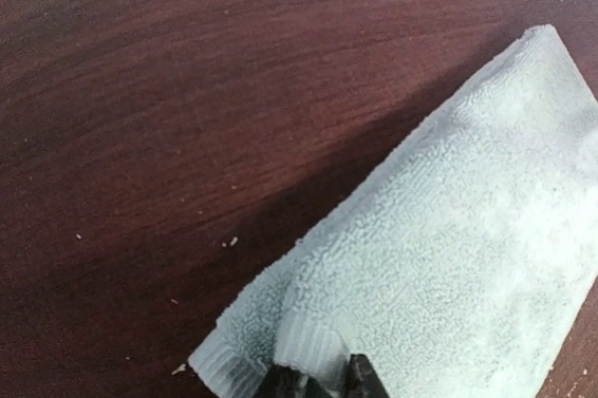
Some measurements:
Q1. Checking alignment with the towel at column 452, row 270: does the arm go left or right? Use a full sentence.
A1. The towel at column 452, row 270 lies to the gripper's right.

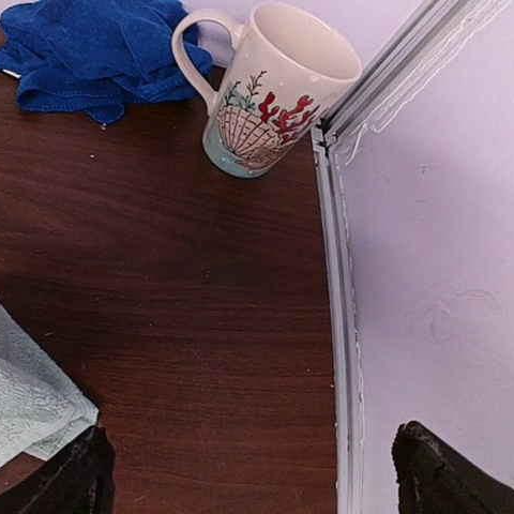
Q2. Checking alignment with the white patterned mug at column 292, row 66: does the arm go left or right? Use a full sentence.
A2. The white patterned mug at column 292, row 66 lies to the gripper's right.

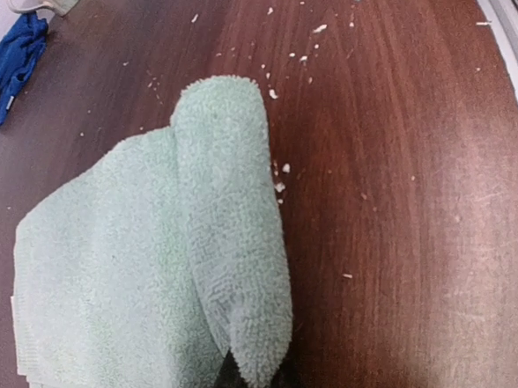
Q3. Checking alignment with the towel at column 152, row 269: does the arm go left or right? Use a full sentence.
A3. The towel at column 152, row 269 lies to the gripper's left.

